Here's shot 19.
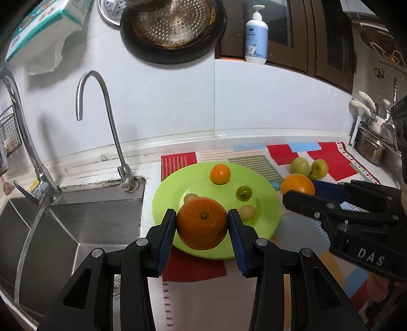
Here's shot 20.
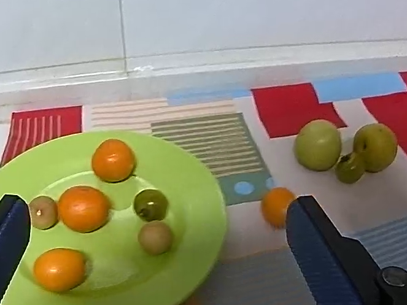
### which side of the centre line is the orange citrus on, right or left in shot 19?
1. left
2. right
2

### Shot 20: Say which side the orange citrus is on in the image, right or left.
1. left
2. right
1

